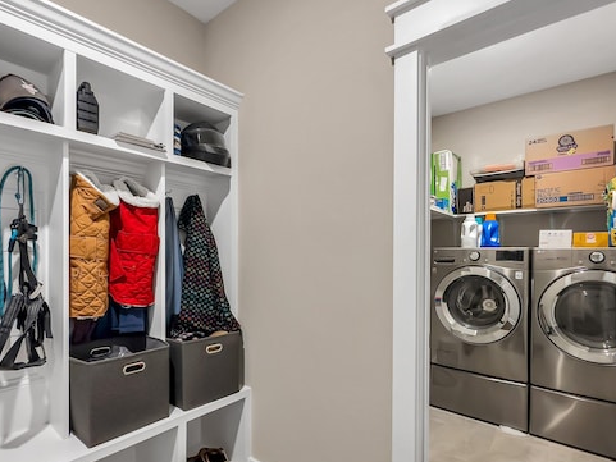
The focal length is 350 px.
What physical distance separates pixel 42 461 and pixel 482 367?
2726 millimetres

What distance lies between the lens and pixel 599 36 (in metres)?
2.47

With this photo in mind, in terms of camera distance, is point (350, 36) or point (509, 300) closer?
point (350, 36)

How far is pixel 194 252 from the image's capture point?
178 centimetres

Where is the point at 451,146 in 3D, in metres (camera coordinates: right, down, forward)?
(1.44, -0.84, 3.71)

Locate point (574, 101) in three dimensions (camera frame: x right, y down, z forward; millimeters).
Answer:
(2149, -1032, 3051)

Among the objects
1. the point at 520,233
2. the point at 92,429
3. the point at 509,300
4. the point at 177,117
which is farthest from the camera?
the point at 520,233

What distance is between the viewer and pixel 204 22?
87.0 inches

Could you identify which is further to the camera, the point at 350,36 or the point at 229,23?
the point at 229,23

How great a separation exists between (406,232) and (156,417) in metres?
1.28

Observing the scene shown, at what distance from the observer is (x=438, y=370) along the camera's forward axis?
9.44 ft

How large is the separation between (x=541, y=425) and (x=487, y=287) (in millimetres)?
993

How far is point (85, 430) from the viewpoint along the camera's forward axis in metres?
1.24

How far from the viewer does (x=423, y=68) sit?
1.35m

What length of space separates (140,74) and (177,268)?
2.96 feet

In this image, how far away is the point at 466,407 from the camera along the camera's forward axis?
8.89ft

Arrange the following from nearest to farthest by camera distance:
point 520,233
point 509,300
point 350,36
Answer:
point 350,36
point 509,300
point 520,233

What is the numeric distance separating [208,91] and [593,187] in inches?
107

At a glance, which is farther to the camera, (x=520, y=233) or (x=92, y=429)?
(x=520, y=233)

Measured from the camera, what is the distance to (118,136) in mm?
1492

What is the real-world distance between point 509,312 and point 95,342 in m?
2.62

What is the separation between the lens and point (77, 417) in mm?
1286

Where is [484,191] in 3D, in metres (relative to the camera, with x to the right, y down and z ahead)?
(1.53, -0.33, 3.17)
